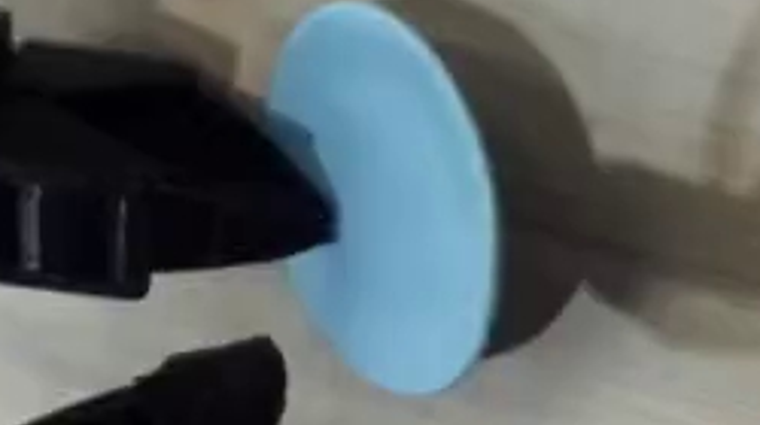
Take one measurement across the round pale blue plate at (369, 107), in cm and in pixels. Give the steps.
Real span ≈ 11.1 cm
Opposite edges: (362, 4), (414, 392)
Span in the image = √((414 - 362)² + (392 - 4)²) = 391 px
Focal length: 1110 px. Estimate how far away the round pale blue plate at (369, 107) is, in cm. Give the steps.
Distance from the camera = focal length × real span / span in the image = 1110 × 11.1 / 391 = 31.5 cm
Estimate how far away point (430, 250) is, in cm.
30.9
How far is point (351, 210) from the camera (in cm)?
33.6
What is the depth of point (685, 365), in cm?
32.6
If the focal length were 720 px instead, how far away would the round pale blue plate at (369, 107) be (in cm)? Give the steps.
Distance from the camera = focal length × real span / span in the image = 720 × 11.1 / 391 = 20.4 cm
